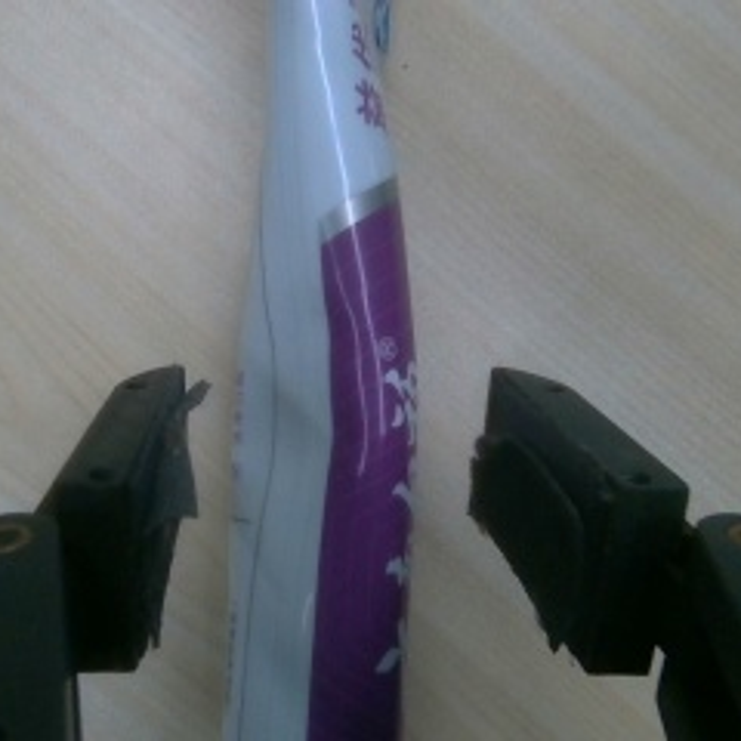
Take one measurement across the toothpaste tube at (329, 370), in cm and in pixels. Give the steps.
Actual size ~ 3.0 cm
Opposite edges: (245, 367), (414, 374)
Apparent size = sqrt((414 - 245)**2 + (374 - 367)**2) = 169 px
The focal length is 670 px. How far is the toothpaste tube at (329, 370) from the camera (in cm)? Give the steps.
Depth = focal length * actual size / apparent size = 670 * 3.0 / 169 = 11.9 cm
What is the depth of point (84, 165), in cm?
14.5
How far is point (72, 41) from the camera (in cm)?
14.8
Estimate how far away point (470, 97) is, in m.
0.15
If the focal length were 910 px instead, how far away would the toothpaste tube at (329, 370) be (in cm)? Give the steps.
Depth = focal length * actual size / apparent size = 910 * 3.0 / 169 = 16.2 cm
